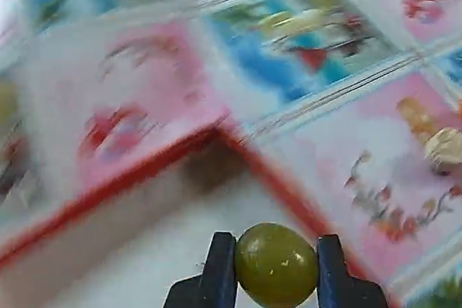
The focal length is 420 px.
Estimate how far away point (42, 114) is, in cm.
28.1
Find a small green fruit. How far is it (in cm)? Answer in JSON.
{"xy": [274, 266], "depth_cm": 10.8}
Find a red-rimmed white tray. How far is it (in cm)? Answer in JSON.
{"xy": [117, 277], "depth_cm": 24.2}
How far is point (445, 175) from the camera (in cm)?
28.8
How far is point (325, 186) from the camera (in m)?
0.285
